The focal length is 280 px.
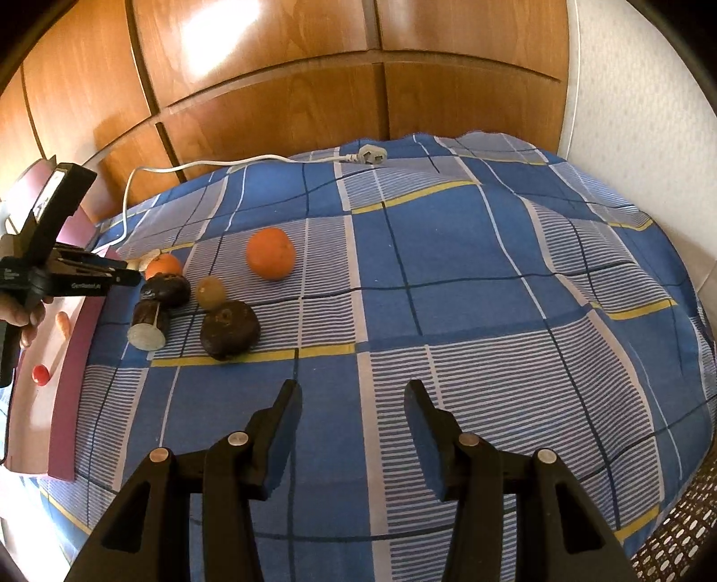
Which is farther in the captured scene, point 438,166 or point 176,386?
point 438,166

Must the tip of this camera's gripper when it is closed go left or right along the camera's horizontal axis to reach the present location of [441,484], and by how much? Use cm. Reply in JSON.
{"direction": "right", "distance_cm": 2.3}

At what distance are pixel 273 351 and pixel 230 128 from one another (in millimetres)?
414

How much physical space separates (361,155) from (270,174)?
0.389 feet

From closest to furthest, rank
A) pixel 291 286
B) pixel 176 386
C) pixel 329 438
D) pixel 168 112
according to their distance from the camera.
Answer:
pixel 329 438 → pixel 176 386 → pixel 291 286 → pixel 168 112

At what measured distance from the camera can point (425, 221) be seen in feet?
0.769

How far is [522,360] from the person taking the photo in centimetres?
14.4

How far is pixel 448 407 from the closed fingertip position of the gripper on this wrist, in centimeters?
5.1

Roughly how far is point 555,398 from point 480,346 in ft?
0.193

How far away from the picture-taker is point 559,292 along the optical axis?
0.560ft

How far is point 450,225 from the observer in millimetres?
226

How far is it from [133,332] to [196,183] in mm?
329

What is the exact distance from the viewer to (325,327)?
0.177 meters

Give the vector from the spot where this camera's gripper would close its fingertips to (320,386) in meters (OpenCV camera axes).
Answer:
(-0.019, 0.005, 0.022)

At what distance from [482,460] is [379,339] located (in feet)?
0.359

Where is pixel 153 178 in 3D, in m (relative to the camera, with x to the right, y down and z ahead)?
(-0.392, -0.263, 0.391)

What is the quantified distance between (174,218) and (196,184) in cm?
9.4

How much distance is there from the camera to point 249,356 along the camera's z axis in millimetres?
169

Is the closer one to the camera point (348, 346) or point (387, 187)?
point (348, 346)

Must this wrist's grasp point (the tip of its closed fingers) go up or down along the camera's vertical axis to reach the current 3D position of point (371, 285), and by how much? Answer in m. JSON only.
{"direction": "up", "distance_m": 0.055}

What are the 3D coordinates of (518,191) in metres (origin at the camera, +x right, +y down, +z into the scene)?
(0.202, -0.147, 0.269)

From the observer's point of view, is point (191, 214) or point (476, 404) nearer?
point (476, 404)

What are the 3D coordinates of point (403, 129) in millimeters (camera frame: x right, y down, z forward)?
(86, -312, 390)

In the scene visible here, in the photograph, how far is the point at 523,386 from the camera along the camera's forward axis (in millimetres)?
133

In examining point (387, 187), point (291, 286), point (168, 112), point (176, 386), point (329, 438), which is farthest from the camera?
point (168, 112)

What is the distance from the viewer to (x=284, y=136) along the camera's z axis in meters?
0.385

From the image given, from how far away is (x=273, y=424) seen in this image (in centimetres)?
8.0
